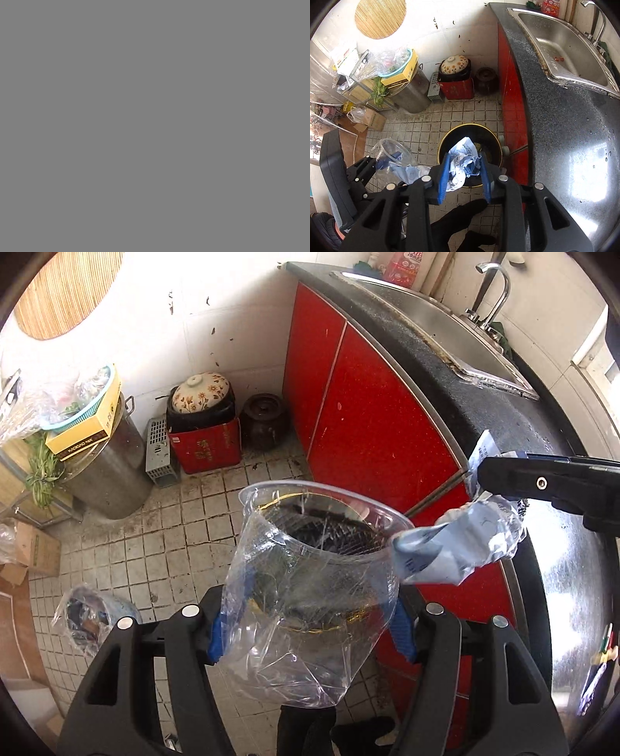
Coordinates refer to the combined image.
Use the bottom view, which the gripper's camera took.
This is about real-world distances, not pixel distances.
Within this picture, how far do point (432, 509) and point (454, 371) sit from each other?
0.205m

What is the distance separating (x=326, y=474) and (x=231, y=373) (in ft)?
1.950

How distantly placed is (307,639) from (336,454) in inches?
23.14

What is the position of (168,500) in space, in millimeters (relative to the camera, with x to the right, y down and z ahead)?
(-602, -13, 880)

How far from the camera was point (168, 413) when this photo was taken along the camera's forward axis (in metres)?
0.708

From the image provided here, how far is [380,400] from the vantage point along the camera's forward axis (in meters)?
0.379

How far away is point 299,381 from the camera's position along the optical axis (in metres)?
0.759

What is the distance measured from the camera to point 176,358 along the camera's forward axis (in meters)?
0.666

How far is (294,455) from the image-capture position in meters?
1.065

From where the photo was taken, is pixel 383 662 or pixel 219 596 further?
pixel 383 662

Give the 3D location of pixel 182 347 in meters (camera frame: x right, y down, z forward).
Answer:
(-0.468, -0.571, 0.636)

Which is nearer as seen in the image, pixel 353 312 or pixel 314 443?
pixel 353 312

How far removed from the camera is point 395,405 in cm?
34.4

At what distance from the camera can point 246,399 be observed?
3.234 ft

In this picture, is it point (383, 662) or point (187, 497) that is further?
point (187, 497)

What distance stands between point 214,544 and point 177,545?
153 millimetres

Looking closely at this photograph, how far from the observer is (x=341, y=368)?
47.3cm
